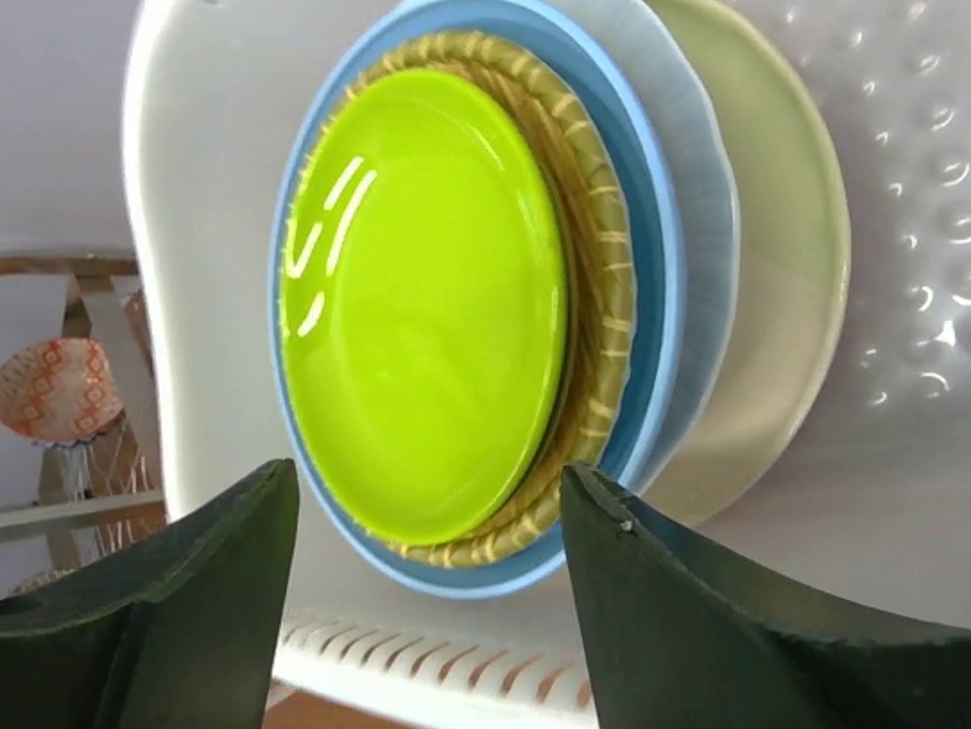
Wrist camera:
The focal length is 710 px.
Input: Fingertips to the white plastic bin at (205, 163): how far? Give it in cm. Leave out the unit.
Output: 24.3
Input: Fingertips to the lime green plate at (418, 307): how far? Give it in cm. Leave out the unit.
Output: 9.3
